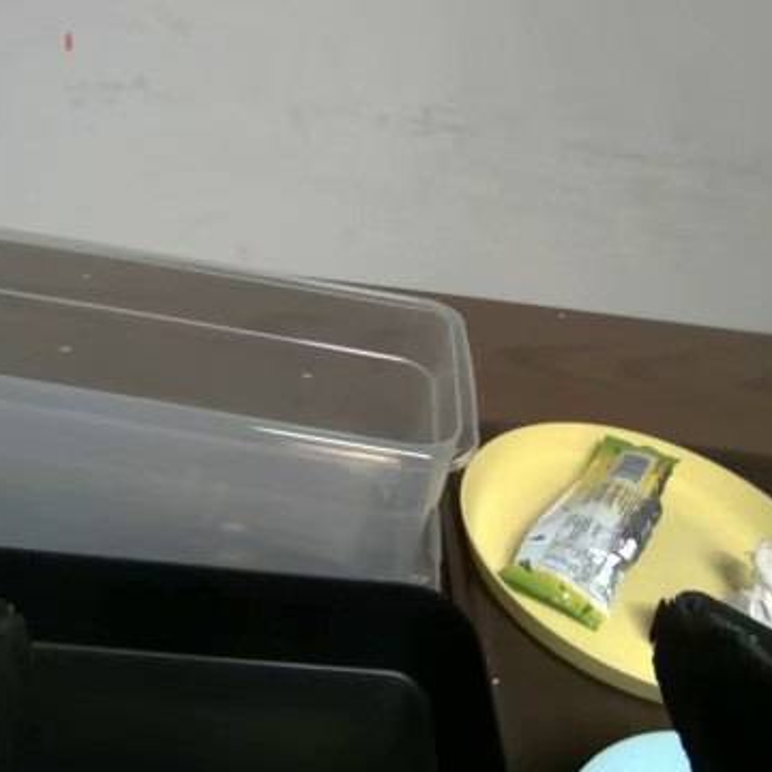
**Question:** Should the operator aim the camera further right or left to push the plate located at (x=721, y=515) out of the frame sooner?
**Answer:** Left

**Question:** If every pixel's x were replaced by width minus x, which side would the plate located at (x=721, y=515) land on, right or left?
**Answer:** Left

